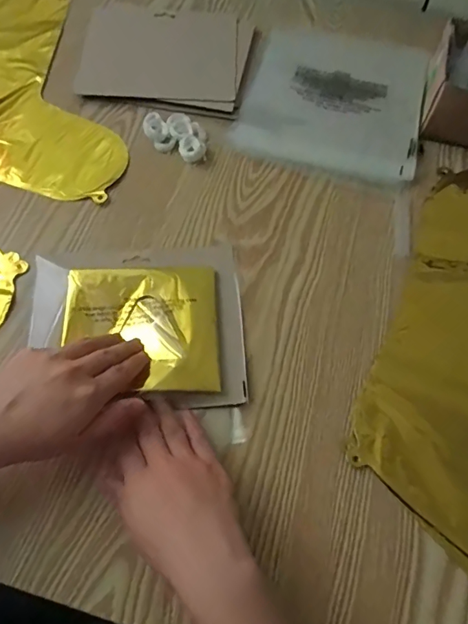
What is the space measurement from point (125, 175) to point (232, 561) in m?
0.400

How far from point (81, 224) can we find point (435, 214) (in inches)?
14.91

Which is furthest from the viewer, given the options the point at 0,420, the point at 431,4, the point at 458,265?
the point at 431,4

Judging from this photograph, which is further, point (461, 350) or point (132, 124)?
point (132, 124)

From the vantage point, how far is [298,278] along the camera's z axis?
0.459m

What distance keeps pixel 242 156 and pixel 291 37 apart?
224 millimetres

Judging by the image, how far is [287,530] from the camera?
35.5 cm

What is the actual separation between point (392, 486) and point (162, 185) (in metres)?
0.374

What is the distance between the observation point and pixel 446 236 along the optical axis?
48.5cm

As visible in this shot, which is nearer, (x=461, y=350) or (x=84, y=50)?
(x=461, y=350)

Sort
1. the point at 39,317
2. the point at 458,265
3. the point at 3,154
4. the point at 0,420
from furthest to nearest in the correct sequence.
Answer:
the point at 3,154 > the point at 458,265 > the point at 39,317 > the point at 0,420

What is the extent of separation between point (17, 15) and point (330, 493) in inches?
28.10

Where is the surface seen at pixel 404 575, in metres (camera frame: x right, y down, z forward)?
(0.129, 0.200, 0.346)

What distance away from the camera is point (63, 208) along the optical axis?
486mm

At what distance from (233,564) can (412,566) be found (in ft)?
0.512

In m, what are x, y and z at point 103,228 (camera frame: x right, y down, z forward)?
(-0.136, -0.087, 0.476)

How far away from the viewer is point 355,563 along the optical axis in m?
0.348

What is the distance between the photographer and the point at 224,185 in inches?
20.00

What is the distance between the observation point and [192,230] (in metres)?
0.479

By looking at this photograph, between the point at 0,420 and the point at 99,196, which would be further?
the point at 99,196

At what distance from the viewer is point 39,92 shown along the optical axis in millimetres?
561

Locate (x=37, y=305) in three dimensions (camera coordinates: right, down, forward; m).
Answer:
(-0.185, -0.006, 0.433)

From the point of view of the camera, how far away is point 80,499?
0.360 meters
